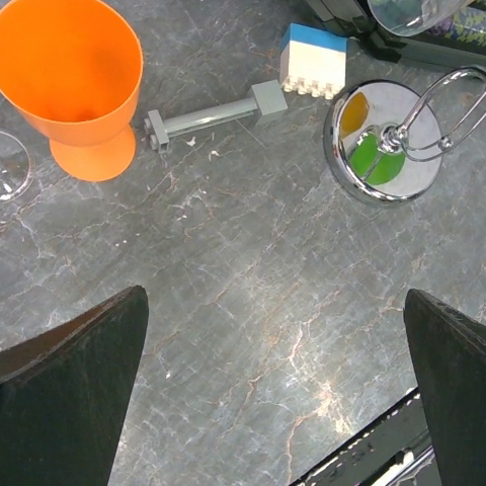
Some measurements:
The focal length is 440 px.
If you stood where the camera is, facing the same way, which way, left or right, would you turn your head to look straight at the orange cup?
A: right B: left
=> B
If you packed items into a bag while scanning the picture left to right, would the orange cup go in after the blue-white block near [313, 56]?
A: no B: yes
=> A
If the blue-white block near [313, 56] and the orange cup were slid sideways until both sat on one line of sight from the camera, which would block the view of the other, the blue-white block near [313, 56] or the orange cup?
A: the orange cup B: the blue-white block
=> A
